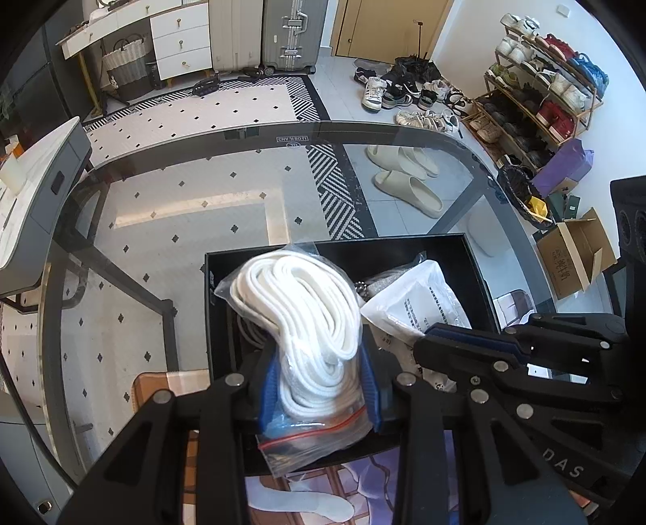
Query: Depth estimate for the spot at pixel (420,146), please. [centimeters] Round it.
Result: Roughly 36 cm.
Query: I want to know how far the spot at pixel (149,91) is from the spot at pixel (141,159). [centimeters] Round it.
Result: Roughly 155 cm.
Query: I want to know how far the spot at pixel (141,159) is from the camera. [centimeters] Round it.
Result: Roughly 25 cm.
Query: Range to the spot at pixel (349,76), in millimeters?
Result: Roughly 1284 mm.
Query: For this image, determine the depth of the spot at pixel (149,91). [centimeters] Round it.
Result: Roughly 102 cm.
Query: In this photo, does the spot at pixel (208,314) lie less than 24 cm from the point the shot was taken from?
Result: Yes.
